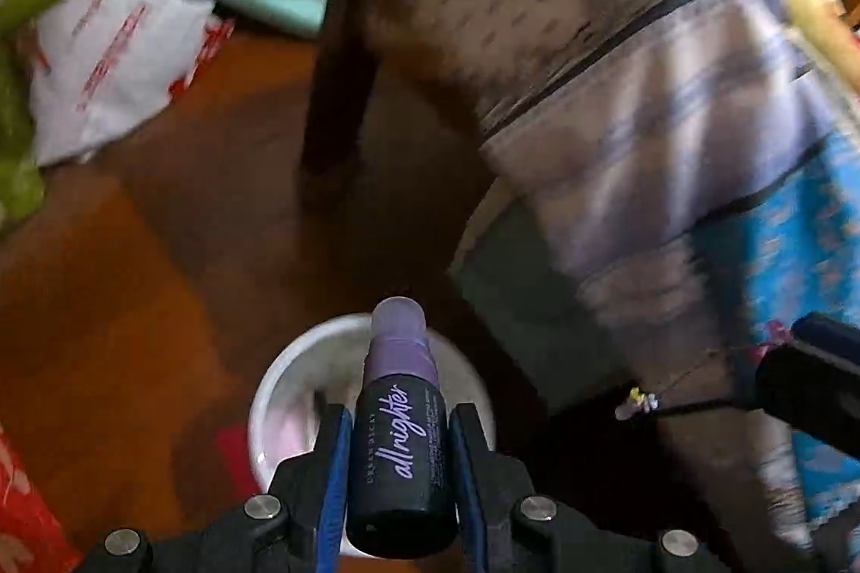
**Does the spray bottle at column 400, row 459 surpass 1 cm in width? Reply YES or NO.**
YES

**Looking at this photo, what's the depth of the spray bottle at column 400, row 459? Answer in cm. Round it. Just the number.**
10

